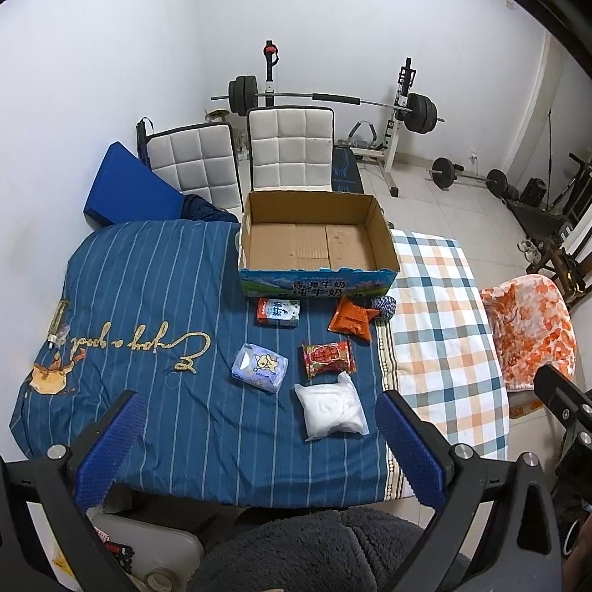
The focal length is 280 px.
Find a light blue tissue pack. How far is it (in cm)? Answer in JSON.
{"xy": [260, 367], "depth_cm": 52.0}
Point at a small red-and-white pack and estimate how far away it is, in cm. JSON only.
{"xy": [278, 313], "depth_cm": 58.5}
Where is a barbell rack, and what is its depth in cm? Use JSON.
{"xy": [330, 99], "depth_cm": 148.3}
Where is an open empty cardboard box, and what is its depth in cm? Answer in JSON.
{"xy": [317, 246], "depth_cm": 69.8}
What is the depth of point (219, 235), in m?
0.730
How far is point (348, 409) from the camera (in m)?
0.456
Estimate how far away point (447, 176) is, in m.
1.825
